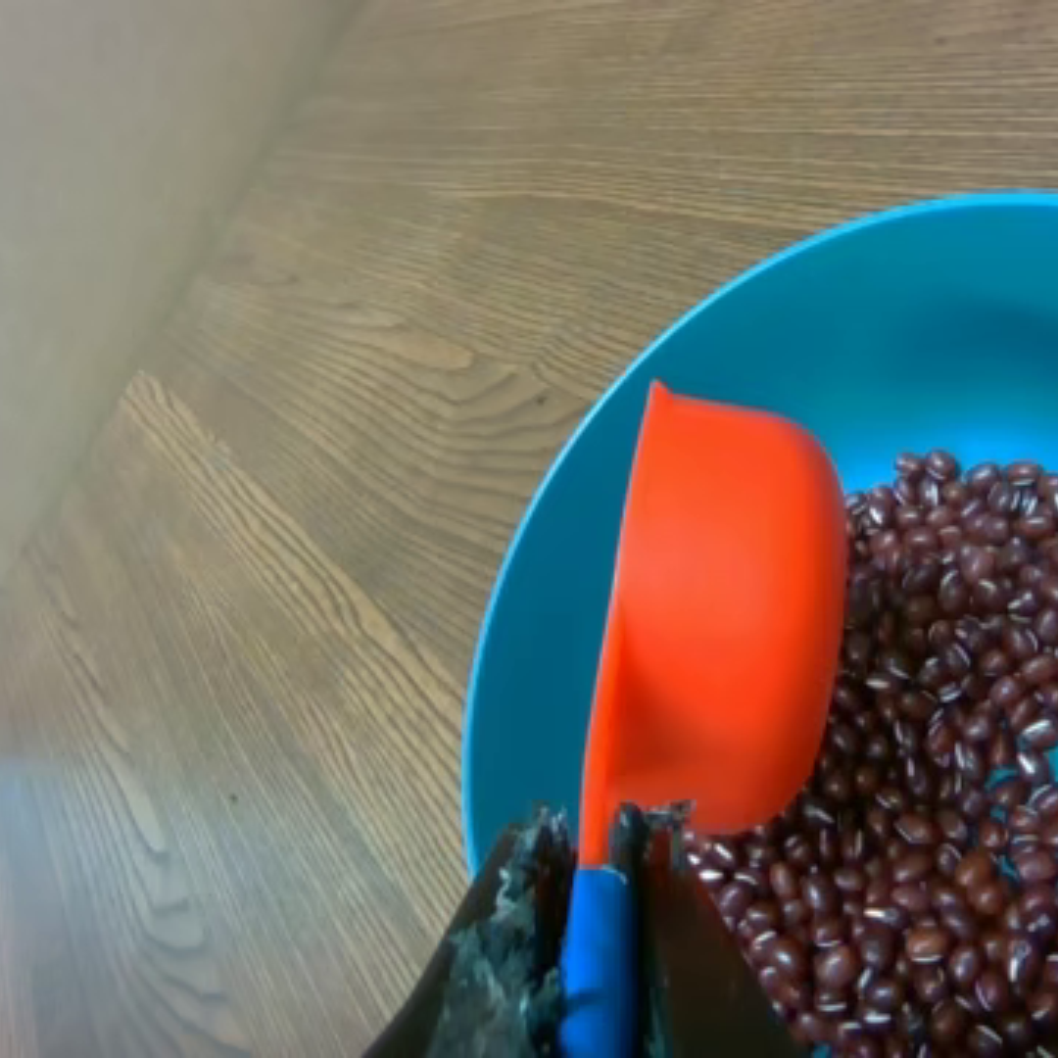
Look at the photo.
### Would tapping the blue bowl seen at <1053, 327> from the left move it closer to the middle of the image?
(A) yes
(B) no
(B) no

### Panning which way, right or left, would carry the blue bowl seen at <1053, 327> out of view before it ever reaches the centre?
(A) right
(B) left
(B) left

